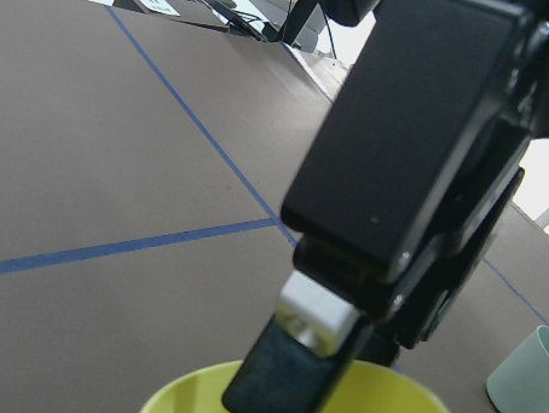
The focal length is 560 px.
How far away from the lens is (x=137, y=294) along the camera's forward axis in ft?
1.369

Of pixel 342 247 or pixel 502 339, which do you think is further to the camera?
pixel 502 339

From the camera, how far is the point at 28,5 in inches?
24.78

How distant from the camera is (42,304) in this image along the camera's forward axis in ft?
1.191

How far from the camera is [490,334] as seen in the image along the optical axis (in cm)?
71.1

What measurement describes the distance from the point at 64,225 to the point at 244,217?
201mm

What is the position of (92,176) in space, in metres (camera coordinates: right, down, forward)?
(-0.159, -0.026, 0.483)

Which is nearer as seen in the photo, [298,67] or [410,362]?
[410,362]

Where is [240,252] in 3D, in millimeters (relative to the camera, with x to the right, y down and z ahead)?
(-33, 43, 529)

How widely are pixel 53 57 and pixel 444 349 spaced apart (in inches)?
20.57

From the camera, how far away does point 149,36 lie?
76.0 cm

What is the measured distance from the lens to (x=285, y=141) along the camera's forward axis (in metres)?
0.773

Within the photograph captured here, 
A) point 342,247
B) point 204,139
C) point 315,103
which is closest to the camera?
point 342,247

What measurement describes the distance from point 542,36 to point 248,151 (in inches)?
21.85

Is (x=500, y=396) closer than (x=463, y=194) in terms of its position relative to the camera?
No

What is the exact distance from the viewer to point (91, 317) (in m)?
0.378

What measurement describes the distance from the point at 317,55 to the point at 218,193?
2.238 feet

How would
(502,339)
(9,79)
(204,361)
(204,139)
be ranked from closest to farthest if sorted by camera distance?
(204,361) → (9,79) → (204,139) → (502,339)

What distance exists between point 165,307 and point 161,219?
0.098 m

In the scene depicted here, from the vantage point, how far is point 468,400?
22.61 inches

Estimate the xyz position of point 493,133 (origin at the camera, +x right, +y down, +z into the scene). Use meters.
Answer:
(0.059, -0.020, 0.154)

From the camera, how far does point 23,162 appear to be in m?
0.446

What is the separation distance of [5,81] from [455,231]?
47.7 cm
